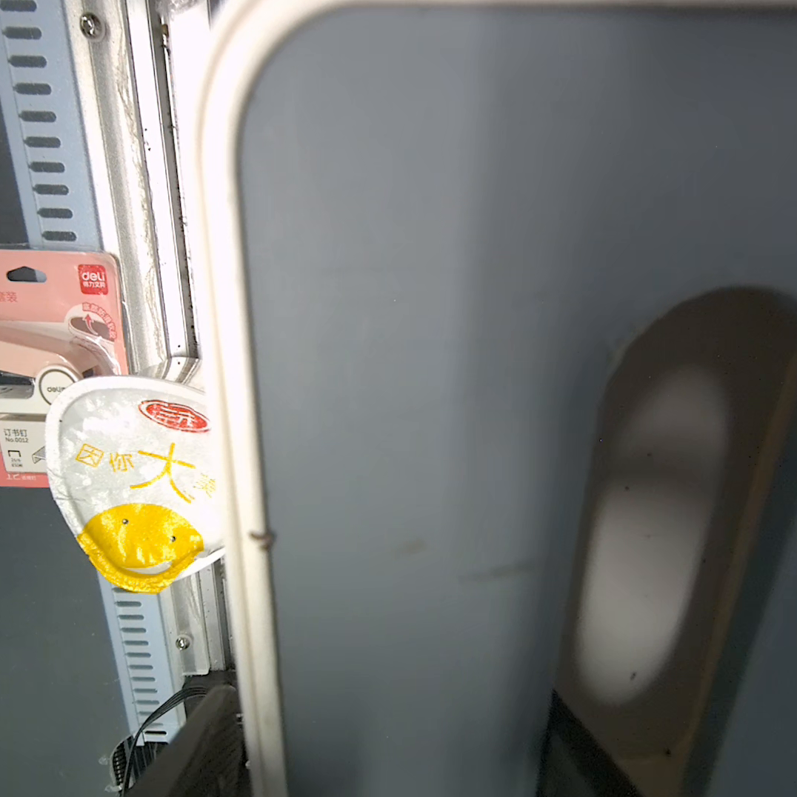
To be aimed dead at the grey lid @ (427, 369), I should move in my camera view up.
